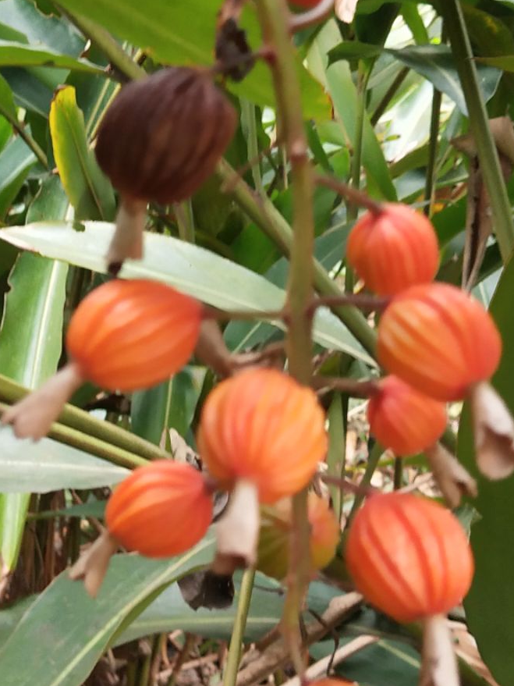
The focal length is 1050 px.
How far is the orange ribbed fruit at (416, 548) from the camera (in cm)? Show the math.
Edge pixels: (409, 492), (409, 622)
True span ≈ 2.5 cm
Span in pixels = 622 − 492 = 130 px
Depth = focal length × true span ÷ span in pixels = 1050 × 2.5 ÷ 130 = 20.2 cm
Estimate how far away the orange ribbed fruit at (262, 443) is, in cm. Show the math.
Edge pixels: (262, 367), (262, 503)
True span ≈ 2.4 cm
Span in pixels = 503 − 367 = 136 px
Depth = focal length × true span ÷ span in pixels = 1050 × 2.4 ÷ 136 = 18.5 cm
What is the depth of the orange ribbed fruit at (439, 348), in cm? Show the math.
Edge pixels: (376, 343), (502, 343)
True span ≈ 2.4 cm
Span in pixels = 502 − 376 = 126 px
Depth = focal length × true span ÷ span in pixels = 1050 × 2.4 ÷ 126 = 20.0 cm
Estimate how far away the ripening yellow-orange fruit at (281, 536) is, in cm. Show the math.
Edge pixels: (312, 491), (312, 576)
True span ≈ 1.9 cm
Span in pixels = 576 − 491 = 85 px
Depth = focal length × true span ÷ span in pixels = 1050 × 1.9 ÷ 85 = 23.5 cm
